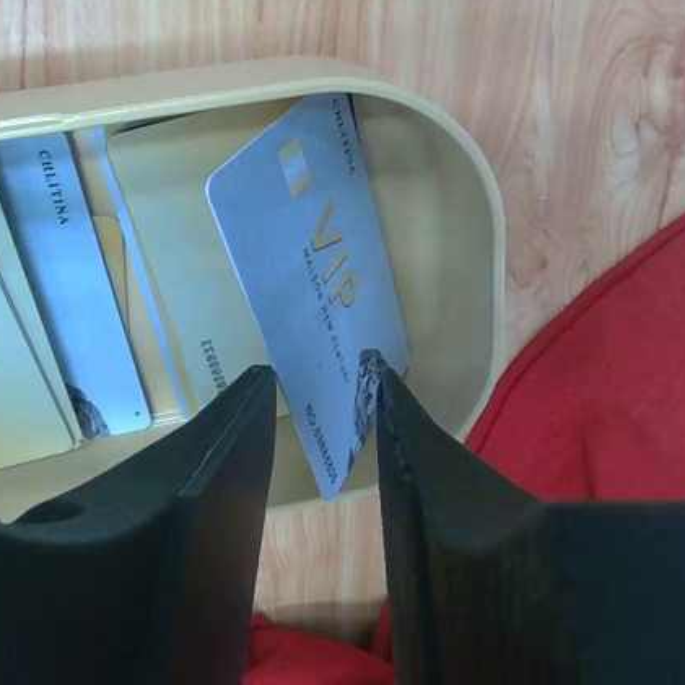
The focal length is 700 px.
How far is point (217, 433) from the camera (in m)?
0.104
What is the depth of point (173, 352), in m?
0.182
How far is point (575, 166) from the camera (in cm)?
19.5
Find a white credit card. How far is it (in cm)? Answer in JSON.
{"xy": [31, 163], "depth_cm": 15.7}
